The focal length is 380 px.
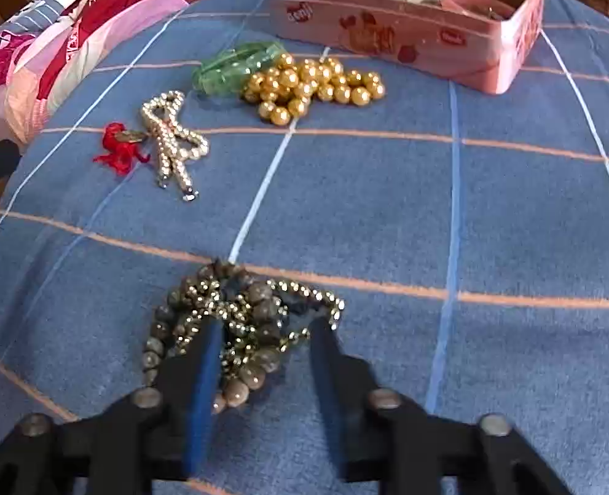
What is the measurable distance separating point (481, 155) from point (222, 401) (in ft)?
0.528

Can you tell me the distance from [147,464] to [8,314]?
6.05 inches

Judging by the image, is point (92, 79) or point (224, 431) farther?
point (92, 79)

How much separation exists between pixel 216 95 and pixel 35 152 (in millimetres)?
161

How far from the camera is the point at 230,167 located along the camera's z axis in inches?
7.72

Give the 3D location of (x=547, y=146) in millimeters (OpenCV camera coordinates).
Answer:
(132, -51, 167)

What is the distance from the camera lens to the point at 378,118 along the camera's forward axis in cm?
19.9

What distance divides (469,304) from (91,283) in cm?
16.6

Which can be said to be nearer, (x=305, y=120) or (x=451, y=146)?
(x=451, y=146)

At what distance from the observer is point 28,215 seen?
7.69 inches

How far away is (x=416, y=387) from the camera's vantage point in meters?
0.116

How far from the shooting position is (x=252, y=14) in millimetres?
313

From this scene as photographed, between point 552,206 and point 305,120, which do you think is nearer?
point 552,206

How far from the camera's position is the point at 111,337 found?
14.1 cm

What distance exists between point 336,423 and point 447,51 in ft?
0.694

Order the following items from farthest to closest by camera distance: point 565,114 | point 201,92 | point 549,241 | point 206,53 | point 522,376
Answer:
point 206,53
point 201,92
point 565,114
point 549,241
point 522,376

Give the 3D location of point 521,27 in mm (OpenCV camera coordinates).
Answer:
(140, -132, 176)

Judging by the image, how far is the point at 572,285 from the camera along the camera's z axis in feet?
0.402

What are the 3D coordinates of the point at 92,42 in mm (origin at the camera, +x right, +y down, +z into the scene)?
(-394, -393, 558)

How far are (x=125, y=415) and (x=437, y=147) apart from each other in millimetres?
175

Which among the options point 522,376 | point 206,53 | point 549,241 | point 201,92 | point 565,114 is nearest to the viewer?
point 522,376

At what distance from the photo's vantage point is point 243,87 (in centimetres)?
22.1

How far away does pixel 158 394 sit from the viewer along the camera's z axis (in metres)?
0.076
